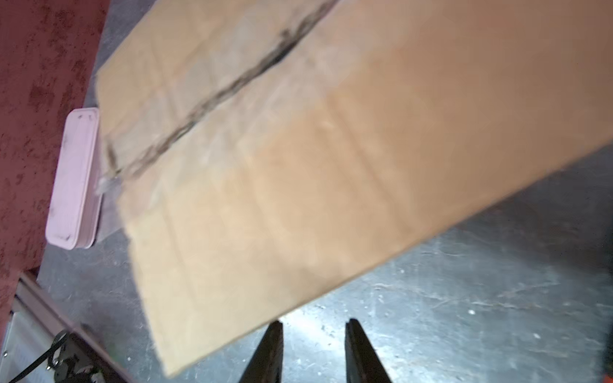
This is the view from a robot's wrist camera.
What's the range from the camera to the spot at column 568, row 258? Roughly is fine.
about 6 inches
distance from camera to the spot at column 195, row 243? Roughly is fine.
about 3 inches
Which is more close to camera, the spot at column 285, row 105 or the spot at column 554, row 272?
the spot at column 285, row 105
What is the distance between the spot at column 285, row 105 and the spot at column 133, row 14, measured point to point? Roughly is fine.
about 20 inches
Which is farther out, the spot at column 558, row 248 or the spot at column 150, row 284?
the spot at column 558, row 248
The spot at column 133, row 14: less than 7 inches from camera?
nope
